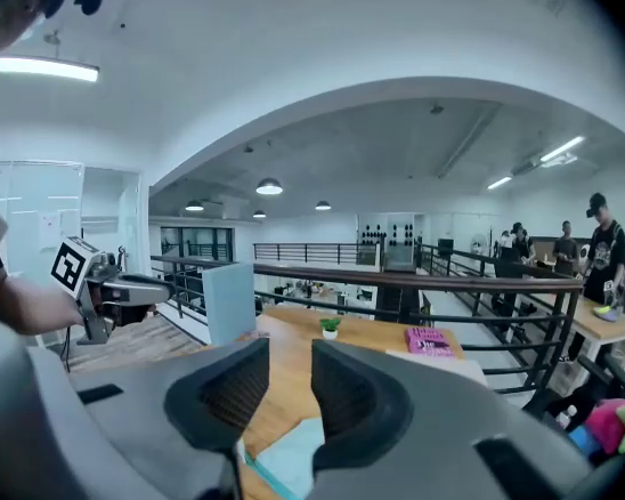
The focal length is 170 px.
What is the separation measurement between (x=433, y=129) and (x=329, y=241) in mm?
4832

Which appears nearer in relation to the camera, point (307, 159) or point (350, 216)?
point (307, 159)

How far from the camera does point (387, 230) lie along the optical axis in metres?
6.757

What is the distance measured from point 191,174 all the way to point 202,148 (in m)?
3.785

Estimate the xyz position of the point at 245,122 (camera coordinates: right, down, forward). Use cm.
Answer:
(-51.2, -103.1, 113.9)

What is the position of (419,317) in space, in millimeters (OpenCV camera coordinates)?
(605, 374, 862)

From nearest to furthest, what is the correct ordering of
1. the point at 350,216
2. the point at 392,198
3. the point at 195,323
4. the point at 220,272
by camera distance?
the point at 220,272, the point at 195,323, the point at 392,198, the point at 350,216

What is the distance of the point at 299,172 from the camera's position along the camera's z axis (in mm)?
5130

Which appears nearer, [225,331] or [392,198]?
[225,331]

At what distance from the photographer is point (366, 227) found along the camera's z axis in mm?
6985

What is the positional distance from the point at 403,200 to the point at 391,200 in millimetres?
380

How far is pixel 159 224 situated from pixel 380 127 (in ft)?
20.339

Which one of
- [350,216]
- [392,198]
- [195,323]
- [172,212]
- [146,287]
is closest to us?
[146,287]

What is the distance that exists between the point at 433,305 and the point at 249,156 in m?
5.778

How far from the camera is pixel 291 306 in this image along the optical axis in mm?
1030

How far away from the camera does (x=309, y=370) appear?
50.7 cm

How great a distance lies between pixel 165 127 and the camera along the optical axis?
178.6cm

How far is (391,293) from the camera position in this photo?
13.818ft

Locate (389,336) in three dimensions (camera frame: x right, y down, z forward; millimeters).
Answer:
(354, 385, 706)

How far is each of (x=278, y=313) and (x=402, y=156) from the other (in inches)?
196.70

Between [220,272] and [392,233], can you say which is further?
[392,233]

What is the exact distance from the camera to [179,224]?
440.3 cm

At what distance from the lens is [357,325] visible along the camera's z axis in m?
0.811
